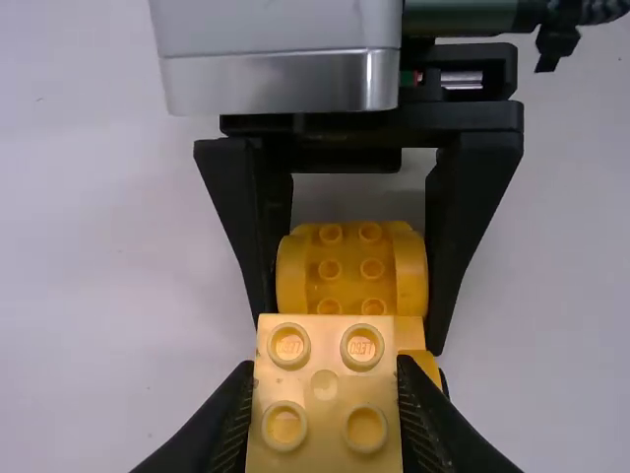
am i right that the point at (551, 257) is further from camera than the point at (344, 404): Yes
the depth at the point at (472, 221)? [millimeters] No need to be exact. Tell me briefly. Close to 119 millimeters.
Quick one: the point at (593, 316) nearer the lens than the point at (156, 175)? Yes
